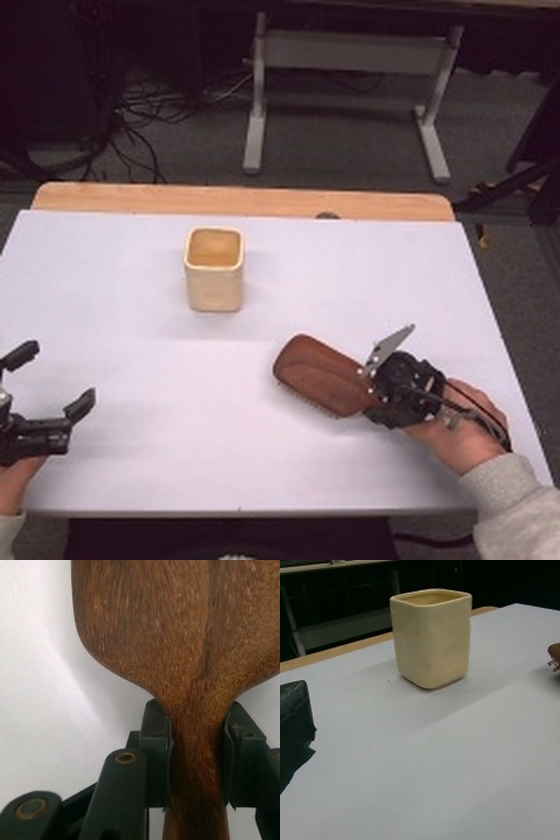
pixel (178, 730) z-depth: 80 mm
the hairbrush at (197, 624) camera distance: 76 mm
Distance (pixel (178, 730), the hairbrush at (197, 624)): 34 mm
